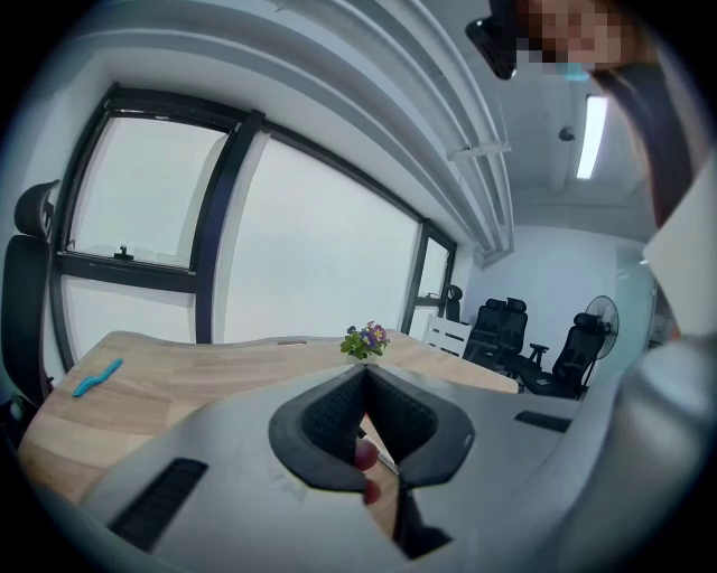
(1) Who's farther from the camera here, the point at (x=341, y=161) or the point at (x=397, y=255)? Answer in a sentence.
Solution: Of the point at (x=341, y=161) and the point at (x=397, y=255), the one farther from the camera is the point at (x=397, y=255).
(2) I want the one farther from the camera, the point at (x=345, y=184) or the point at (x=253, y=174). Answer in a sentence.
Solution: Comparing the point at (x=345, y=184) with the point at (x=253, y=174), the object at greater depth is the point at (x=345, y=184).
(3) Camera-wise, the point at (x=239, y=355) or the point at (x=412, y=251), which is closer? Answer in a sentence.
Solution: Between the point at (x=239, y=355) and the point at (x=412, y=251), the one that comes first in depth is the point at (x=239, y=355).
